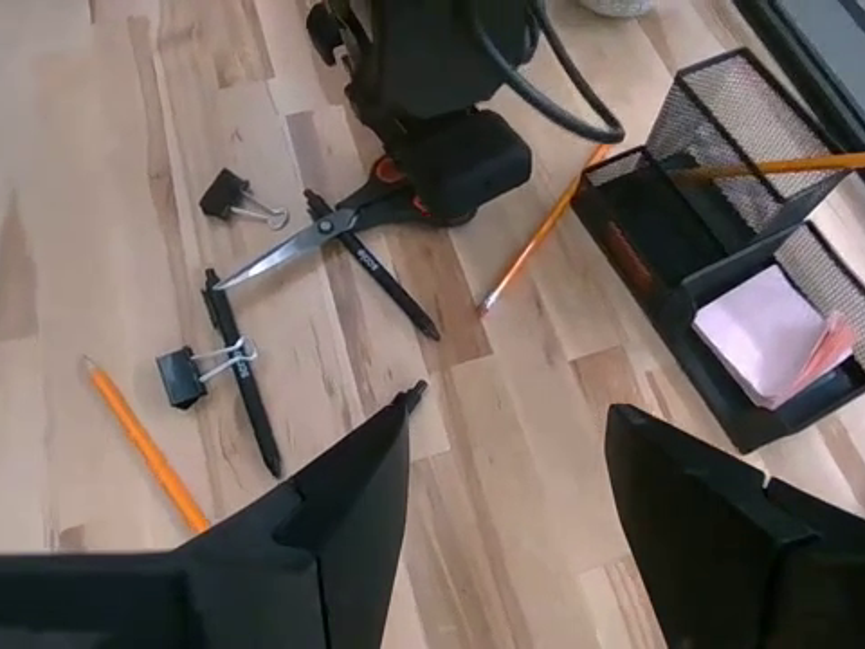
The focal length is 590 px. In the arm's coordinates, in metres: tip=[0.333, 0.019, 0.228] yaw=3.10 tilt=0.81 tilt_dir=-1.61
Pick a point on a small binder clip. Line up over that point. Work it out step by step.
Small binder clip: pixel (184, 377)
Spot straight below the gripper: (480, 545)
Gap right in the image: about -0.173 m
Gap up in the image: about 0.089 m
Image right, in the arm's axes = (cos(yaw), sin(yaw)) = (cos(3.10), sin(3.10)) = (-0.999, 0.042)
Image up, in the arm's axes = (-sin(yaw), cos(yaw)) = (-0.042, -0.999)
Move = gap right * image right + gap up * image up = -0.173 * (-0.999, 0.042) + 0.089 * (-0.042, -0.999) = (0.169, -0.096) m
New position = tip + move = (0.333, 0.019) + (0.169, -0.096) = (0.502, -0.077) m
Distance to move = sqrt(0.169^2 + (-0.096)^2) = 0.194 m
Already lined up (within 0.02 m)? 0.194 >= 0.02, so no
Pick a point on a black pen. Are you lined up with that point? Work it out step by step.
Black pen: pixel (316, 204)
Spot straight below the gripper: (480, 545)
Gap right in the image: about -0.111 m
Gap up in the image: about 0.217 m
Image right, in the arm's axes = (cos(yaw), sin(yaw)) = (cos(3.10), sin(3.10)) = (-0.999, 0.042)
Image up, in the arm's axes = (-sin(yaw), cos(yaw)) = (-0.042, -0.999)
Move = gap right * image right + gap up * image up = -0.111 * (-0.999, 0.042) + 0.217 * (-0.042, -0.999) = (0.102, -0.221) m
New position = tip + move = (0.333, 0.019) + (0.102, -0.221) = (0.435, -0.202) m
Distance to move = sqrt(0.102^2 + (-0.221)^2) = 0.243 m
Lined up (within 0.02 m)? 0.243 >= 0.02, so no
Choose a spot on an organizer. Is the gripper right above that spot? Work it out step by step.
Organizer: pixel (689, 235)
Spot straight below the gripper: (480, 545)
Gap right in the image: about 0.137 m
Gap up in the image: about 0.190 m
Image right, in the arm's axes = (cos(yaw), sin(yaw)) = (cos(3.10), sin(3.10)) = (-0.999, 0.042)
Image up, in the arm's axes = (-sin(yaw), cos(yaw)) = (-0.042, -0.999)
Move = gap right * image right + gap up * image up = 0.137 * (-0.999, 0.042) + 0.190 * (-0.042, -0.999) = (-0.145, -0.184) m
New position = tip + move = (0.333, 0.019) + (-0.145, -0.184) = (0.188, -0.165) m
Distance to move = sqrt((-0.145)^2 + (-0.184)^2) = 0.234 m
Lined up (within 0.02 m)? 0.234 >= 0.02, so no
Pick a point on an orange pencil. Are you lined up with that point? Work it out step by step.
Orange pencil: pixel (164, 475)
Spot straight below the gripper: (480, 545)
Gap right in the image: about -0.177 m
Gap up in the image: about 0.035 m
Image right, in the arm's axes = (cos(yaw), sin(yaw)) = (cos(3.10), sin(3.10)) = (-0.999, 0.042)
Image up, in the arm's axes = (-sin(yaw), cos(yaw)) = (-0.042, -0.999)
Move = gap right * image right + gap up * image up = -0.177 * (-0.999, 0.042) + 0.035 * (-0.042, -0.999) = (0.175, -0.042) m
New position = tip + move = (0.333, 0.019) + (0.175, -0.042) = (0.508, -0.023) m
Distance to move = sqrt(0.175^2 + (-0.042)^2) = 0.180 m
Lined up (within 0.02 m)? 0.180 >= 0.02, so no
